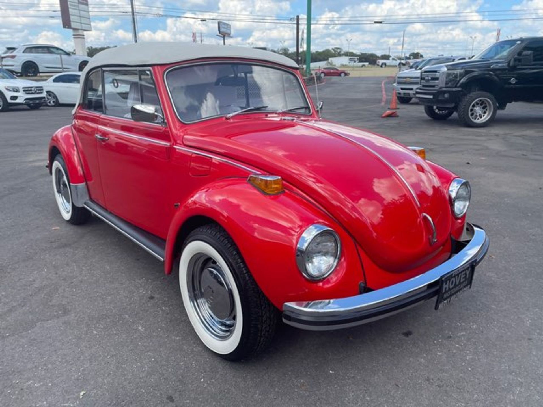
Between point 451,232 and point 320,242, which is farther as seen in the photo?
point 451,232

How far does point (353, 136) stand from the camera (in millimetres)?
3156

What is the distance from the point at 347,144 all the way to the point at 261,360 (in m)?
1.50

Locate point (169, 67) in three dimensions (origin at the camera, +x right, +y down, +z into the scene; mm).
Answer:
(-778, -1038, 3256)

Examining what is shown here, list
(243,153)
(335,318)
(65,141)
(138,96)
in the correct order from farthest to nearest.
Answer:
(65,141)
(138,96)
(243,153)
(335,318)

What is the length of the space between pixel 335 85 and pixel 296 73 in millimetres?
29848

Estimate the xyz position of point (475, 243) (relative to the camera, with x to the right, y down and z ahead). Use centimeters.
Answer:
(133, 26, 278)

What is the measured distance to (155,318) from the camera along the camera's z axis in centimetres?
306

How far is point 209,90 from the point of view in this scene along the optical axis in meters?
3.37

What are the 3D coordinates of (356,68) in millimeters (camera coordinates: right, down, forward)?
(15058, -23848, 75562)

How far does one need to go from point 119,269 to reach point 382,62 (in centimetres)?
8271

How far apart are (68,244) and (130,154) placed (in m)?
1.49

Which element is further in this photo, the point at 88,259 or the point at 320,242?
the point at 88,259

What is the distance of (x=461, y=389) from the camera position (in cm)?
235

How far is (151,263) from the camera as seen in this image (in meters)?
3.91

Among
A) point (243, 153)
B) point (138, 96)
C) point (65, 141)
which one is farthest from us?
point (65, 141)

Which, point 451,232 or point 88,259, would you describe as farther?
point 88,259

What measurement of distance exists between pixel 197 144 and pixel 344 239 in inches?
48.6

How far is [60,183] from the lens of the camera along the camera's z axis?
16.6ft

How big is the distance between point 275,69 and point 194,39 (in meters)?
37.9

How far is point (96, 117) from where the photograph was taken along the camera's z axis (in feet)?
13.4

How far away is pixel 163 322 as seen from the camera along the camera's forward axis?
301cm

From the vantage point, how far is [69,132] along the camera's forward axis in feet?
15.4
